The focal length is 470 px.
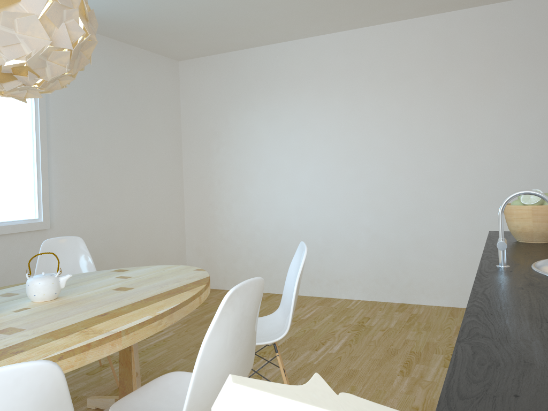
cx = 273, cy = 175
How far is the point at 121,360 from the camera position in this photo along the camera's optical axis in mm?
2470

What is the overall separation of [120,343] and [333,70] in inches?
149

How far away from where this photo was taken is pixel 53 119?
407cm

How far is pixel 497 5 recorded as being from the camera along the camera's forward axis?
4.16m

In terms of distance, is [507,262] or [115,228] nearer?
[507,262]

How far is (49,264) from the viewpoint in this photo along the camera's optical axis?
10.2 feet

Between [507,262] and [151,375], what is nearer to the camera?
[507,262]

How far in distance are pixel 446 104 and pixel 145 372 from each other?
11.0ft

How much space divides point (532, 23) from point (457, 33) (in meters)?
0.59

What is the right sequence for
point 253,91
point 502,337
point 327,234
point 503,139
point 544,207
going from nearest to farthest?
1. point 502,337
2. point 544,207
3. point 503,139
4. point 327,234
5. point 253,91

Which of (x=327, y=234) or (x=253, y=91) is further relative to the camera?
(x=253, y=91)

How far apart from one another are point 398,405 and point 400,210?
2.28m

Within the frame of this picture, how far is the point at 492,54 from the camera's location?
4.18m

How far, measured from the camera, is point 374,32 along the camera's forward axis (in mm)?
4639

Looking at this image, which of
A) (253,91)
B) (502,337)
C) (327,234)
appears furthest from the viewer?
(253,91)

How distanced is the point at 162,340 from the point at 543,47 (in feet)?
13.0

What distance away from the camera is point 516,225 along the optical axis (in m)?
1.76

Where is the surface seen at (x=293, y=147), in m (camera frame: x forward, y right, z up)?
(5.03, 0.21, 0.30)

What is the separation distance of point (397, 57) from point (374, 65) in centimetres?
23

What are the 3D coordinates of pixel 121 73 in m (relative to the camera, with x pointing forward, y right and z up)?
(4.82, -1.55, 1.04)

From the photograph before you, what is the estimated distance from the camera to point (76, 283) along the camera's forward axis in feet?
8.11

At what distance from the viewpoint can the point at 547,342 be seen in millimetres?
732

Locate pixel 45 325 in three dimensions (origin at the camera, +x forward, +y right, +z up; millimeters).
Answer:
(1719, -828, -544)
